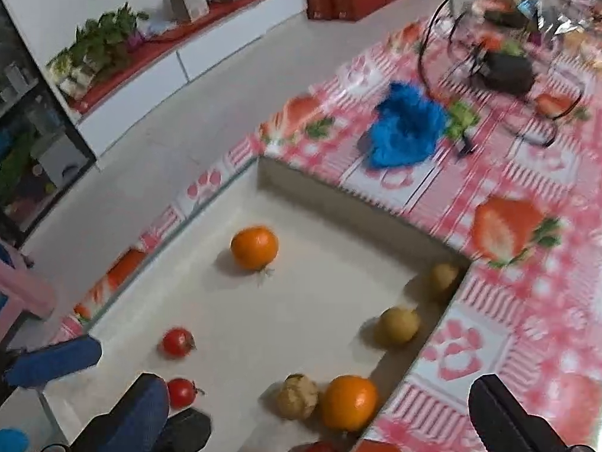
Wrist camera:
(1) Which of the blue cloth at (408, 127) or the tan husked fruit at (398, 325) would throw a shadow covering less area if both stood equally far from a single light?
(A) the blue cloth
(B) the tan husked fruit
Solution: (B)
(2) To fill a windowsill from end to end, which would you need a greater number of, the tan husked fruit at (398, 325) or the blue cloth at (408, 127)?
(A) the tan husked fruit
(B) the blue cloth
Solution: (A)
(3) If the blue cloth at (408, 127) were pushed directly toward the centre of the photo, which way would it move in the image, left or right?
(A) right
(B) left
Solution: (B)
